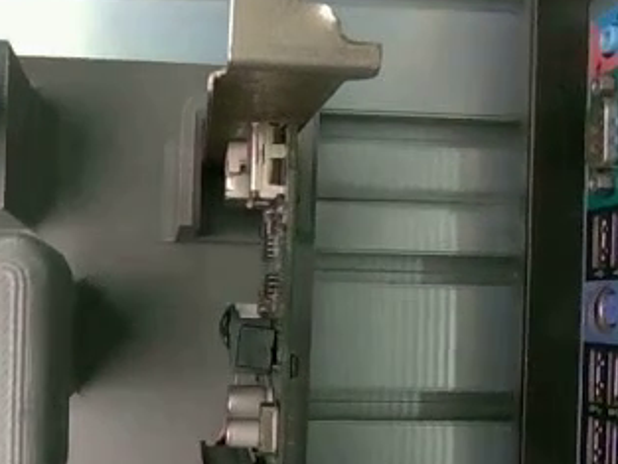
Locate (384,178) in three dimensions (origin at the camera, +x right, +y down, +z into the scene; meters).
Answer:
(0.020, -0.014, 0.228)

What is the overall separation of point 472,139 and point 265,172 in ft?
0.35

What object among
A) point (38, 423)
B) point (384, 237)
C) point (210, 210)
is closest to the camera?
point (38, 423)

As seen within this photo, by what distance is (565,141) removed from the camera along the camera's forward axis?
0.22 m

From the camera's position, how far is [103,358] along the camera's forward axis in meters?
0.20

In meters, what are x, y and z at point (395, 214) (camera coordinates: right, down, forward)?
(0.024, -0.005, 0.228)

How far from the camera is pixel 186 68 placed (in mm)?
217

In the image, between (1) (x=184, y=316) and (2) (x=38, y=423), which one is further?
(1) (x=184, y=316)

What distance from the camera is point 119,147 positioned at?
0.21 m

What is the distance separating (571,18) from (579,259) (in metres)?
0.06

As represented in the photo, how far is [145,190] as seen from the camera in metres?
0.21

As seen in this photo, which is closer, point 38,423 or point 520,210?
point 38,423

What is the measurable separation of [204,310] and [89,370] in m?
0.04

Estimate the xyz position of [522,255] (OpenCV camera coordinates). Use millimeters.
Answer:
(60, 7, 232)

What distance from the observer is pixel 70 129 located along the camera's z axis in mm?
209

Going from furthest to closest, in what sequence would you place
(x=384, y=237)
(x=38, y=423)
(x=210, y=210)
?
(x=384, y=237) > (x=210, y=210) > (x=38, y=423)

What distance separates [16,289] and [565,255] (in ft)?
0.58

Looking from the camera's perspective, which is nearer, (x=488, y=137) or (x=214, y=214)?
(x=214, y=214)

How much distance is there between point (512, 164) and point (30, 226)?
135 mm

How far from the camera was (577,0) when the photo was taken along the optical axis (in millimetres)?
226

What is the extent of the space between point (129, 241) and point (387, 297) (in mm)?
74

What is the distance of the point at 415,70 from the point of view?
0.23m

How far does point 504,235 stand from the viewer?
9.12 inches
